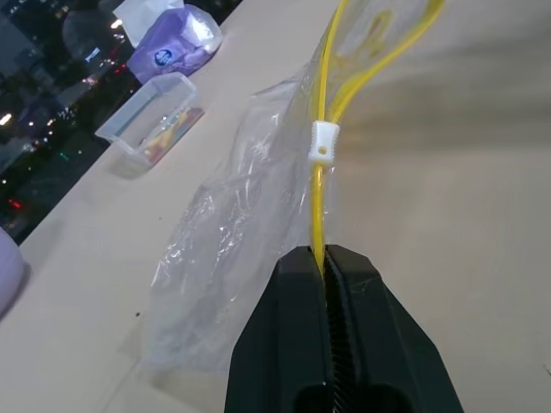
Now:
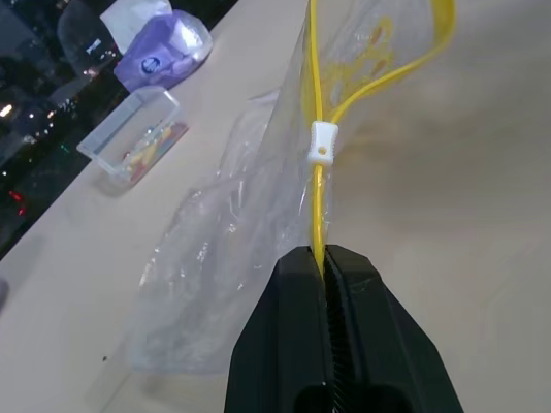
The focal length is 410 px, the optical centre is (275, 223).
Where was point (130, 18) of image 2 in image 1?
[143, 12]
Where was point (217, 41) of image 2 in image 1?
[227, 34]
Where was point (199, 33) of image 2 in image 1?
[210, 26]
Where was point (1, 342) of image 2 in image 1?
[28, 318]
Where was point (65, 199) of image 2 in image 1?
[79, 189]
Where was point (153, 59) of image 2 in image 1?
[165, 51]
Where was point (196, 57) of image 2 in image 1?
[207, 49]
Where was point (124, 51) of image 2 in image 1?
[136, 44]
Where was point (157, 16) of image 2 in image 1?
[169, 9]
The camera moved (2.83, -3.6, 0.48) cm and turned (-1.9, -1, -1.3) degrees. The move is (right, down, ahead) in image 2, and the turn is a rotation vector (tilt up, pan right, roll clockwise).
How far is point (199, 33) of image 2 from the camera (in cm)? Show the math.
Match in image 1: (210, 26)
Lens distortion: small
Without the rotation = (210, 26) rotated by (1.9, 1, 1.3) degrees = (221, 8)
Shift in y = 8 − 33 = -25 px
Pixels from centre = 8 − 223 = -215 px
Depth = (focal length × move down − pixels from centre × move ahead) / shift = (410 × (-3.6) − (-215) × 0.48) / (-25) = (-1476 − (-103.2)) / (-25) = -1372.8 / (-25) = 54.9 cm
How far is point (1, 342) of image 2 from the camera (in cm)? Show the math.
Match in image 1: (28, 318)
Lens distortion: small
Without the rotation = (28, 318) rotated by (1.9, 1, 1.3) degrees = (37, 297)
Shift in y = 297 − 342 = -45 px
Pixels from centre = 297 − 223 = 74 px
Depth = (focal length × move down − pixels from centre × move ahead) / shift = (410 × (-3.6) − 74 × 0.48) / (-45) = (-1476 − 35.52) / (-45) = -1511.52 / (-45) = 33.6 cm
